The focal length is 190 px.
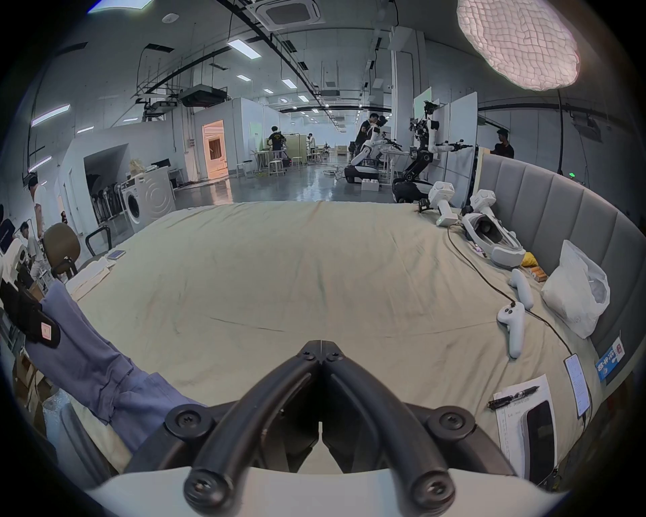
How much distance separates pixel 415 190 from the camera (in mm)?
2187

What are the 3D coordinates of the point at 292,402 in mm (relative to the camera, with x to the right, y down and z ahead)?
(-12, 57, 62)

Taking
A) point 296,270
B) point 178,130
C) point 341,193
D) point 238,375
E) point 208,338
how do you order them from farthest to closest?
point 178,130 > point 341,193 > point 296,270 > point 208,338 > point 238,375

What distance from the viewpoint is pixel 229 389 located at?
0.683ft

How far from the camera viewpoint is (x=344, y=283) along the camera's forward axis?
405 millimetres

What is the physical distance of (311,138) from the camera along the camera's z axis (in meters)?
5.74

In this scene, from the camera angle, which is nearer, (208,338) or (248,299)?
(208,338)

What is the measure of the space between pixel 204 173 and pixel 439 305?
8076 millimetres

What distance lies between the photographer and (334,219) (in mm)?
724

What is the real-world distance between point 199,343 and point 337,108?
7.40 m

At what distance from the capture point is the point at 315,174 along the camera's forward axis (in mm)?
4894

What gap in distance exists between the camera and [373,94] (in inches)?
193.50

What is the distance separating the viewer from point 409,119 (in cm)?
407.5

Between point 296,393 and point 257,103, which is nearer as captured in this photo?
point 296,393

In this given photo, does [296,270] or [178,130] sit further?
[178,130]

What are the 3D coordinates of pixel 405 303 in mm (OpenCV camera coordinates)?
(164, 88, 352)

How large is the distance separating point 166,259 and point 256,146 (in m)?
6.93

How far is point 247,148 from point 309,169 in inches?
95.97

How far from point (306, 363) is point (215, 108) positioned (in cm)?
819.8

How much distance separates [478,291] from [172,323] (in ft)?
2.25

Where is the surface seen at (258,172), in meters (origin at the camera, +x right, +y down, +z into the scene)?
(-2.127, -2.823, 5.603)

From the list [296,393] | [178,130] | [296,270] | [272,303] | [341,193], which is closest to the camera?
[296,393]

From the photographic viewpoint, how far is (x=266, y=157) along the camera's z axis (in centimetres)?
571.2
